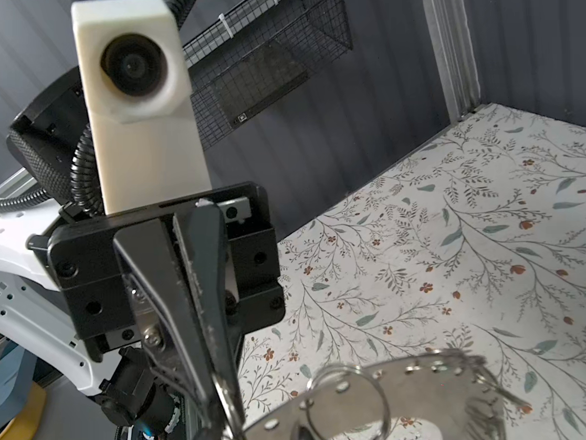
### What's the camera depth reading for point (58, 136)? In centimetres, please.
About 19.1 cm

### In this picture, how far from the camera is point (366, 44)? In centimetres, please.
About 72.3 cm

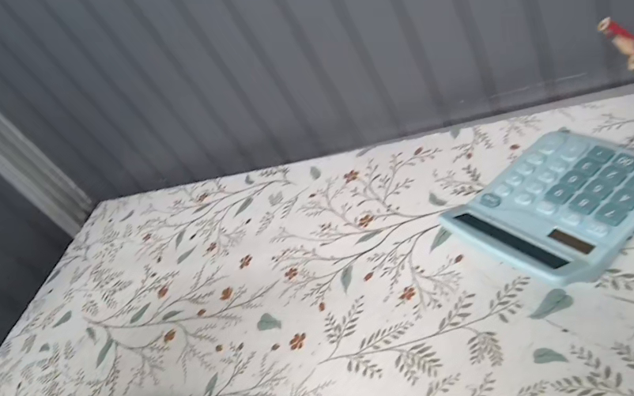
### What's the camera depth reading for point (283, 130)? In centimetres, please.
About 68.1 cm

### In this picture, how far from the camera is point (1, 11)? In centimetres, please.
About 68.7 cm

